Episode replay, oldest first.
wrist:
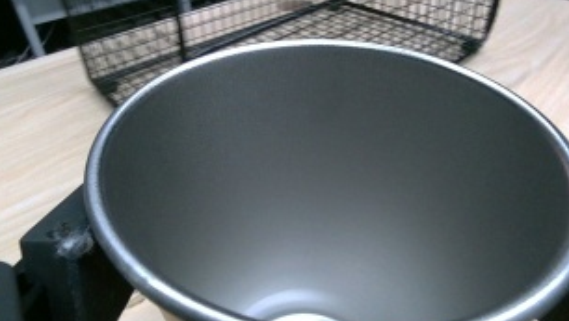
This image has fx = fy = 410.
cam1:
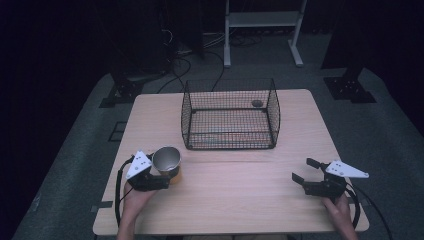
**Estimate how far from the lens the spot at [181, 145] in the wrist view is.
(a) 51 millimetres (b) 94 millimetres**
(b)

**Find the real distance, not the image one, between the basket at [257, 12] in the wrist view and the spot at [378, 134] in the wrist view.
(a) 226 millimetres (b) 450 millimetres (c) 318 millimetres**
(b)

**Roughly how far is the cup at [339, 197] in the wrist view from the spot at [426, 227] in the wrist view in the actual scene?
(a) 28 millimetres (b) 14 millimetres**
(a)

